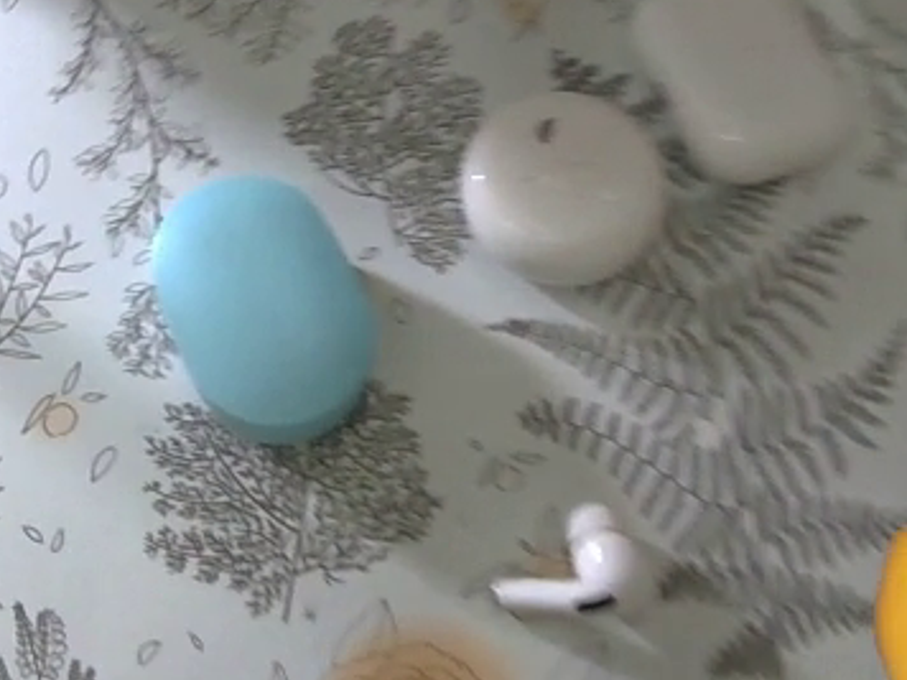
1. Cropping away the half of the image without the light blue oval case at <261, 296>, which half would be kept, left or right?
Left
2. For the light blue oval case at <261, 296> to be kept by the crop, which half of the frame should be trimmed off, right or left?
Right
